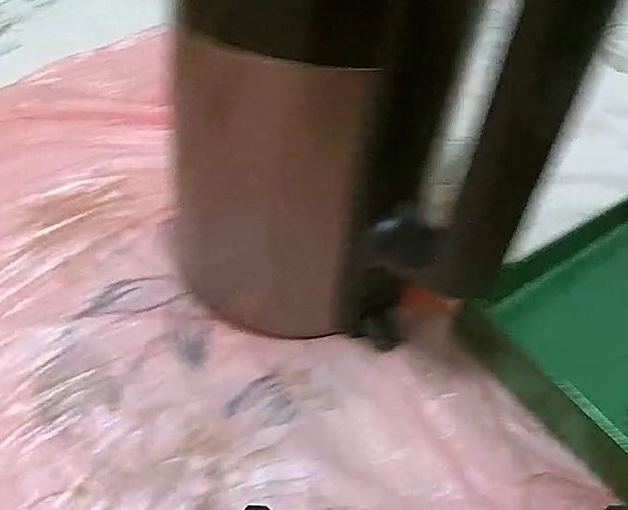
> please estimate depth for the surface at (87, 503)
21.2 centimetres.
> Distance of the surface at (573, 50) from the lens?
12.8 centimetres.
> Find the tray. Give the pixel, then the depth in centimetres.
(619, 303), 30.1 centimetres
